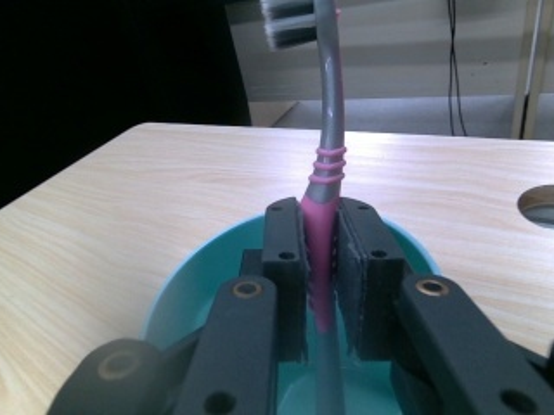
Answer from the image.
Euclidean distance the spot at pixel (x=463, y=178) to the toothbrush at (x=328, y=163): 226mm
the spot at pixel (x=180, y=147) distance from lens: 466mm
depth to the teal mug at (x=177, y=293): 126mm
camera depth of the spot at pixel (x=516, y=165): 281mm
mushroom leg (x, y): mushroom leg not visible
